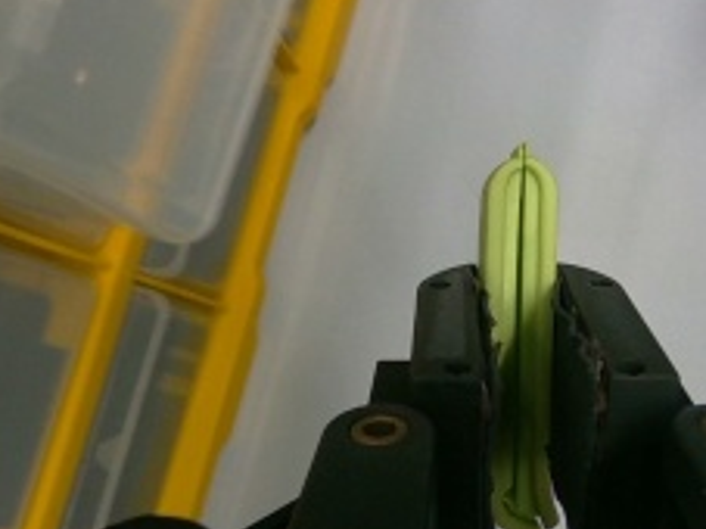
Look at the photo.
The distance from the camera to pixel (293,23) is 33.9 centimeters.
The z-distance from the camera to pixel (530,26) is 35.1 centimeters.
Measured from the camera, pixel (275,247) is 35.7 centimeters away.
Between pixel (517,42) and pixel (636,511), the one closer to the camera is pixel (636,511).
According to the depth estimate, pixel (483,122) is 34.6 centimeters from the camera.
